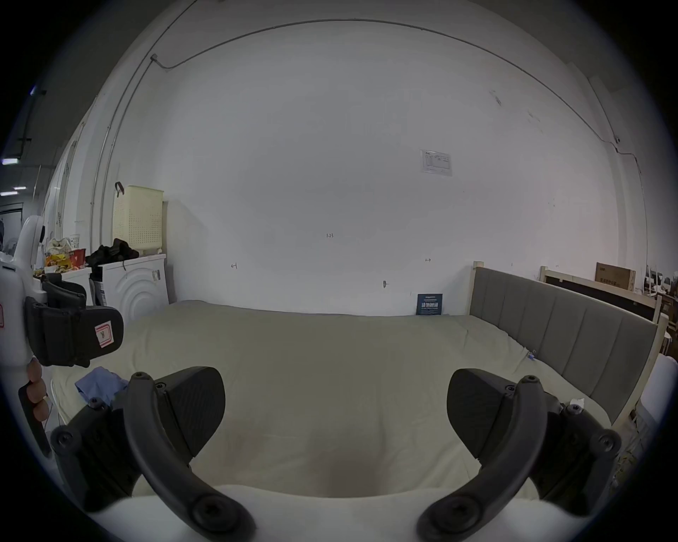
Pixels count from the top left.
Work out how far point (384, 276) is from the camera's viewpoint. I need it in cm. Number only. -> 119.4
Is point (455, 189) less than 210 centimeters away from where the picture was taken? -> Yes
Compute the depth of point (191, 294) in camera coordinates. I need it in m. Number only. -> 1.272
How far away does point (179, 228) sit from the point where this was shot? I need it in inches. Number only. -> 47.6
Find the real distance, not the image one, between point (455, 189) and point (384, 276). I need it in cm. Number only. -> 74.6
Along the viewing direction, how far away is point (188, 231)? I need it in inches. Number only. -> 47.6
